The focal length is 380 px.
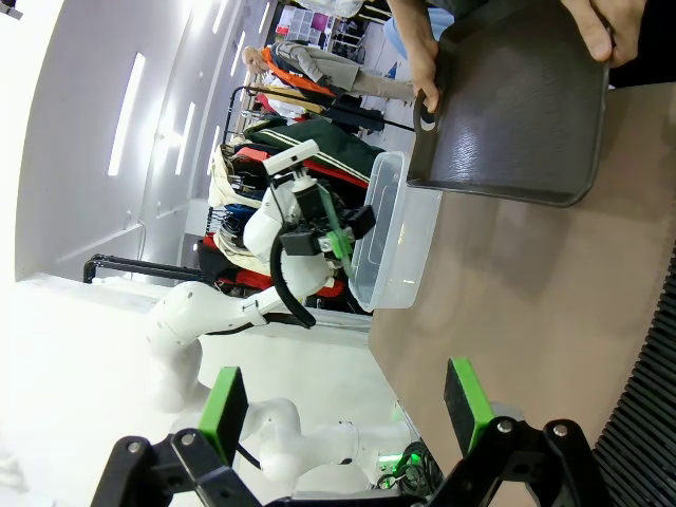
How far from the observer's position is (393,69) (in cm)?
407.8

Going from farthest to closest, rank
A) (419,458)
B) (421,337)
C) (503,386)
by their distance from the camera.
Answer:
(419,458), (421,337), (503,386)

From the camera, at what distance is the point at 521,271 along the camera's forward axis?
1.543 feet

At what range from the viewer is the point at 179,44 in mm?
3575

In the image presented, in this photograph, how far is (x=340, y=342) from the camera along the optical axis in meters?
2.05

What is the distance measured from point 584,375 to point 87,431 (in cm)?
259.0

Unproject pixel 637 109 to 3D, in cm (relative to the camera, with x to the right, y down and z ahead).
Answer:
(31.5, -16.1, 28.7)

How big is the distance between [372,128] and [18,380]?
3459 mm

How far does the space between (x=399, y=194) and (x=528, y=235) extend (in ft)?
0.94

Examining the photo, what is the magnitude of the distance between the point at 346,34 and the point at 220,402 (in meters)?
7.13

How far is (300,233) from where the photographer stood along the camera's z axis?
0.52 metres

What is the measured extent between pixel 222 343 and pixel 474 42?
182.1 centimetres

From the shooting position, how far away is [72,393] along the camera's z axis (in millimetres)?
1805

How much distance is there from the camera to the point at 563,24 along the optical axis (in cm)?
27.9

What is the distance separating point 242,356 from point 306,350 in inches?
13.66

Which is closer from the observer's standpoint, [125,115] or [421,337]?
[421,337]

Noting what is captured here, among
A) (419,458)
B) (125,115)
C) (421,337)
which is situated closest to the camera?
(421,337)

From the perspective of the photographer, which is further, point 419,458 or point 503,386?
point 419,458

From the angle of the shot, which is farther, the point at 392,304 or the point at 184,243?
the point at 184,243

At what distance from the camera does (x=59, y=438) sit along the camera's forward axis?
185.9 centimetres

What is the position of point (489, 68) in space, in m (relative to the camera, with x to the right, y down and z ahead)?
(0.198, -0.254, 0.427)

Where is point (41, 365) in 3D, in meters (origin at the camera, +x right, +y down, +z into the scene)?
(-1.798, 0.630, 1.741)

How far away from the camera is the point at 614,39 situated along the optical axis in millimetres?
211
